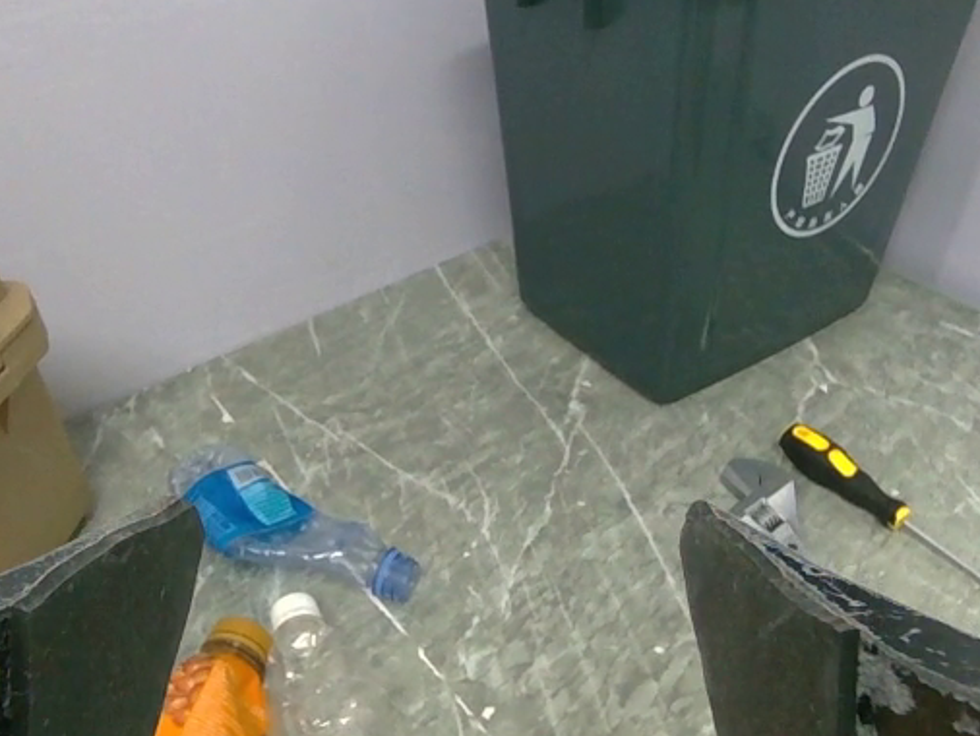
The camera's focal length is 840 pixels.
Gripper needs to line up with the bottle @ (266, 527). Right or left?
Left
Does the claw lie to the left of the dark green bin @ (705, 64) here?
Yes
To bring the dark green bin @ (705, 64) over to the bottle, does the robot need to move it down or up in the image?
Down
